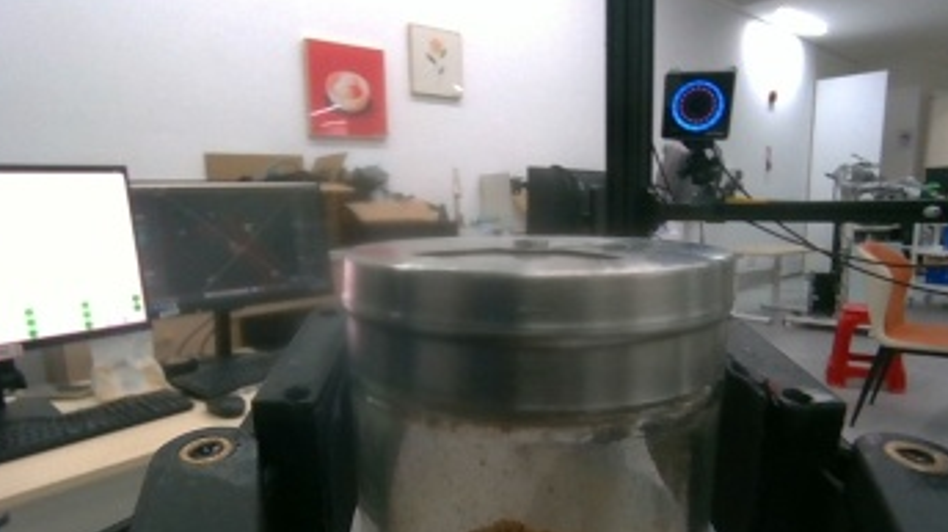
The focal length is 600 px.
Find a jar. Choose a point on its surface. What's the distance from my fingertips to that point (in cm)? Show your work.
Where the fingertips would meet: at (507, 342), depth: about 11.4 cm
Jar: at (533, 425), depth: about 6.3 cm
Ahead = object depth - fingertip depth = 6.3 - 11.4 = -5.1 cm
Right of the fingertips: about -0.1 cm
Down from the fingertips: about 0.6 cm
Total distance = sqrt(ahead^2 + right^2 + down^2) = sqrt((-5.1)^2 + (-0.1)^2 + 0.6^2) = 5.1 cm
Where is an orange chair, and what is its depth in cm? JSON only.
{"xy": [927, 329], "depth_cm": 260.5}
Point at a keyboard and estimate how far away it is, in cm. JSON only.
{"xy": [50, 425], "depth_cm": 111.4}
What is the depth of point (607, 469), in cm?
6.5
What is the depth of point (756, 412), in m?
0.075
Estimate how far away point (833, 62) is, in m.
6.355
